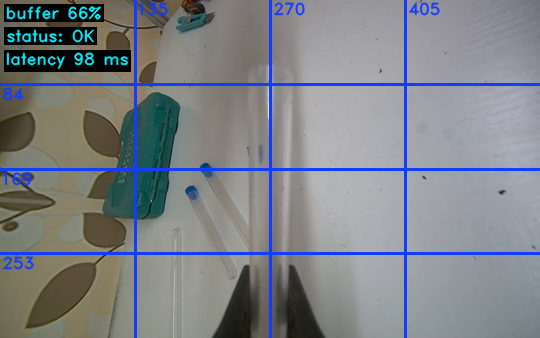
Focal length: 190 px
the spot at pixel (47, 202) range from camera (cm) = 39.1
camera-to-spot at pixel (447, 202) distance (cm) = 13.6
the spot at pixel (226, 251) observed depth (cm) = 25.3
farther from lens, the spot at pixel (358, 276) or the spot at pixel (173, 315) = spot at pixel (173, 315)
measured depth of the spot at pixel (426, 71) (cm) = 16.0
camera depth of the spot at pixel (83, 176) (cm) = 44.2
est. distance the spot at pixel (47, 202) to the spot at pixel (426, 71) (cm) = 65.6
